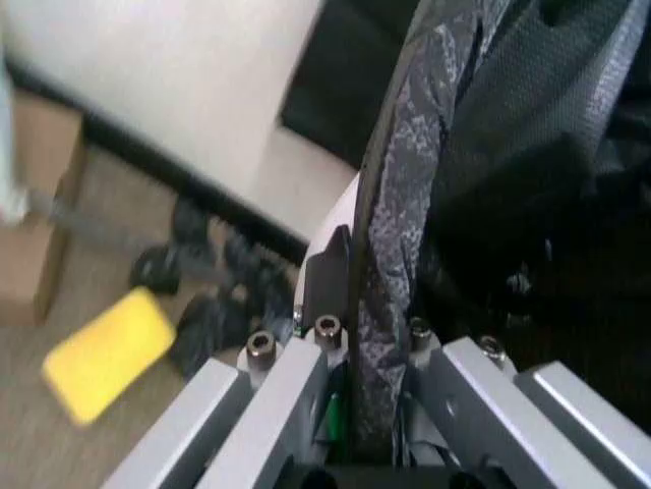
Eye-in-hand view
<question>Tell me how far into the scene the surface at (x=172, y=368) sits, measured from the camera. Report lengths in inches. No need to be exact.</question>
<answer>16 inches</answer>
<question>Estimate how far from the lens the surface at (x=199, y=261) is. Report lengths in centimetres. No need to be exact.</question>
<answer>45 centimetres</answer>
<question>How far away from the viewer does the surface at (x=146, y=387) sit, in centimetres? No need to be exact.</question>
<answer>38 centimetres</answer>
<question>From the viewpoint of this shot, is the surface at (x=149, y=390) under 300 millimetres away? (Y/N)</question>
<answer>N</answer>
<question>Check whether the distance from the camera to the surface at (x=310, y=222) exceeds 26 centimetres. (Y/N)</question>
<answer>Y</answer>
